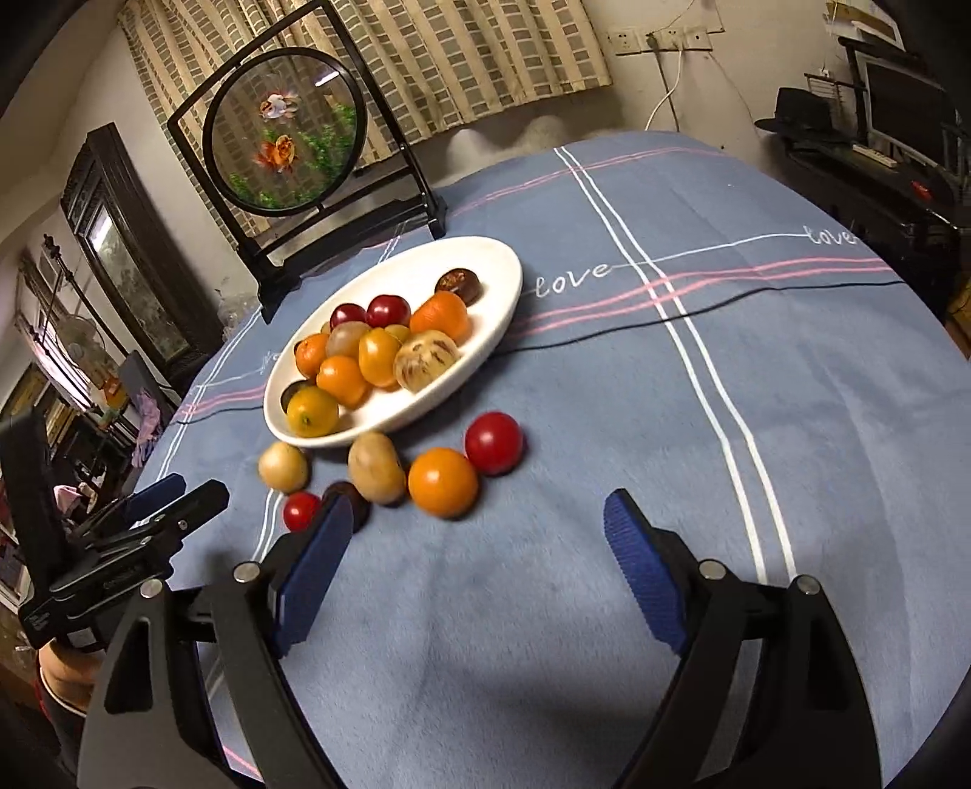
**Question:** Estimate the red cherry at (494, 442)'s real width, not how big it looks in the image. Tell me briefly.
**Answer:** Maybe 1.2in.

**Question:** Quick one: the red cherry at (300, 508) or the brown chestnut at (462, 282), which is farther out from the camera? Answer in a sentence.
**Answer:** The brown chestnut is farther.

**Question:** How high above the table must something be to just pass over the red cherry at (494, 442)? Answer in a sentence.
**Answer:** It reaches 0.9in.

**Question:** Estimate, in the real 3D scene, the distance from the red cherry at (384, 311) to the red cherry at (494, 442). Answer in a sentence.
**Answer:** I'd say 6.9in.

